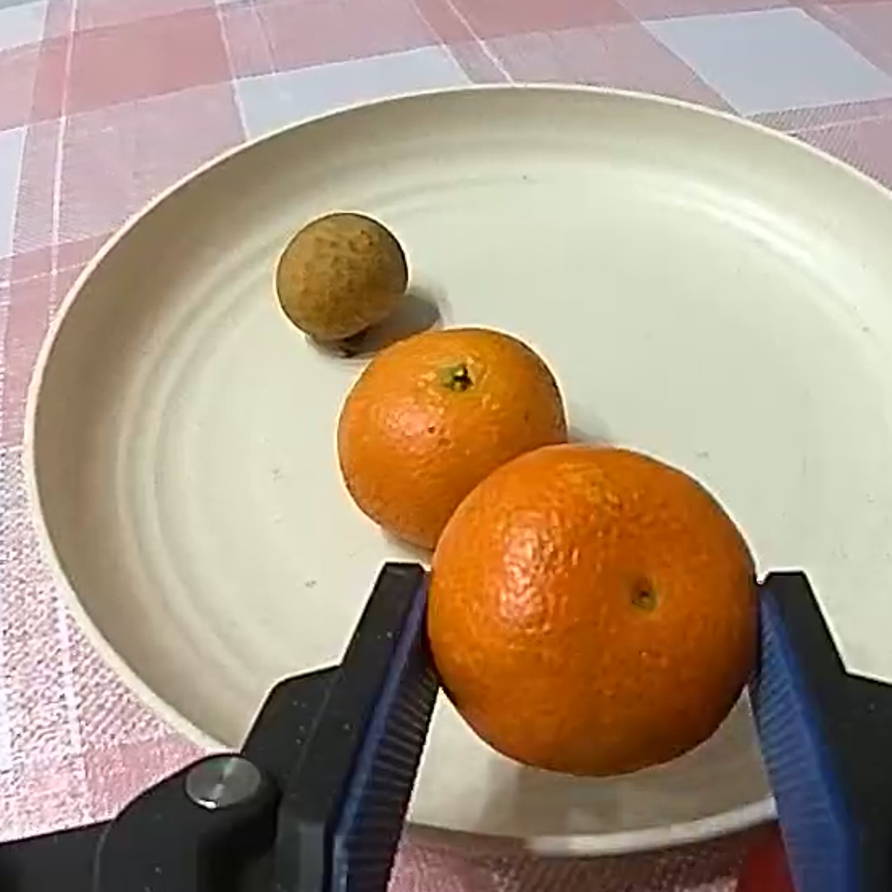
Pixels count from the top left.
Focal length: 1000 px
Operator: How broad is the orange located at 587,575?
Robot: Approx. 1.5 inches.
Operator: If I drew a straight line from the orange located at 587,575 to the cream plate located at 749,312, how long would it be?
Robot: Approx. 5.4 inches.
